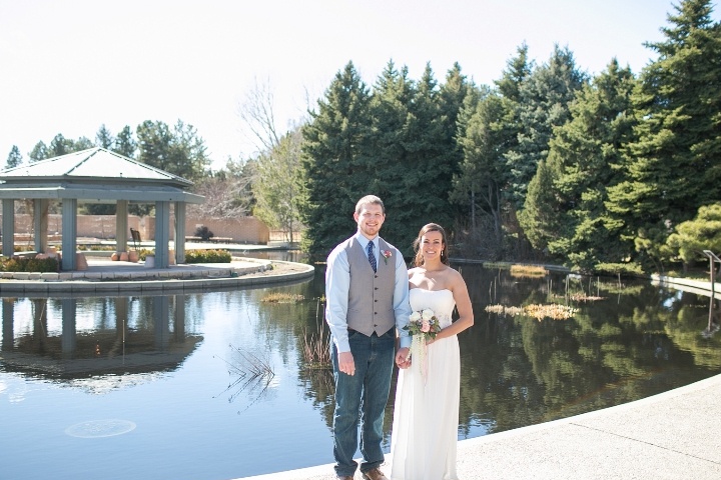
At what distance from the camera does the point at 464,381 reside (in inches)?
327

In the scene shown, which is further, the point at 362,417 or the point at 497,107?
the point at 497,107

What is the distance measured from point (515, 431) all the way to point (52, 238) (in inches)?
1697

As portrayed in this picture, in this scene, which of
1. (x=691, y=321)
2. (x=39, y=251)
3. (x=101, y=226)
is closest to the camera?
(x=691, y=321)

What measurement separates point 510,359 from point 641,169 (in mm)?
16203

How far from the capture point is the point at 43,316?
42.0 feet

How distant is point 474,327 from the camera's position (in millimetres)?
12587

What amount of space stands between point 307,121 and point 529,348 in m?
32.2

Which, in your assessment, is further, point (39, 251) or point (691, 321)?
point (39, 251)

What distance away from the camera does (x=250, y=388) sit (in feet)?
26.2

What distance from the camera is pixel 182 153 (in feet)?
184

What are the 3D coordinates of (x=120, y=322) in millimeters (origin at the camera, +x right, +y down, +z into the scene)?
(-4333, 1493, 12258)

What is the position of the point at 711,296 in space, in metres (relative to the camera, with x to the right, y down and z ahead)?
(8.90, 1.44, 17.03)

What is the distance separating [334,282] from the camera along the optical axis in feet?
13.3

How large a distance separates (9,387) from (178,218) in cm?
1532

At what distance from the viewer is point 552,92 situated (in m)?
30.8

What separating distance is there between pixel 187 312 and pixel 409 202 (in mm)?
20755

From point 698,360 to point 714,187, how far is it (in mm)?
14806

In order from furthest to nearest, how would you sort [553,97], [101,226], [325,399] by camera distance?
[101,226] → [553,97] → [325,399]

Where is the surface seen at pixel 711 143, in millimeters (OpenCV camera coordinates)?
(11380, -3133, 21784)

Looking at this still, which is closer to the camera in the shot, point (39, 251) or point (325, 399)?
point (325, 399)

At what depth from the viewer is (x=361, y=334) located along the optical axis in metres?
4.13

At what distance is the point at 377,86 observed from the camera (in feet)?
126
